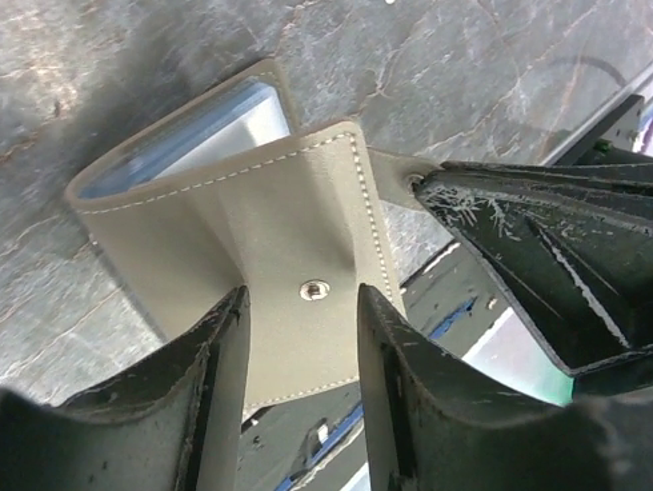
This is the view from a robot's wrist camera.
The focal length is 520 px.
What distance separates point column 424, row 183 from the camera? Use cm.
17.7 centimetres
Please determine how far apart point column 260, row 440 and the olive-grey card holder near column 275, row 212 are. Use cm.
15.6 centimetres
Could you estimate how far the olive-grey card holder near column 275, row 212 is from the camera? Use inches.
5.2 inches
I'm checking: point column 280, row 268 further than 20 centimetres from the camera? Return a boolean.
False
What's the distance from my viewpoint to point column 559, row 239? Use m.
0.165 metres
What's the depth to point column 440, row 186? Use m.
0.173 metres
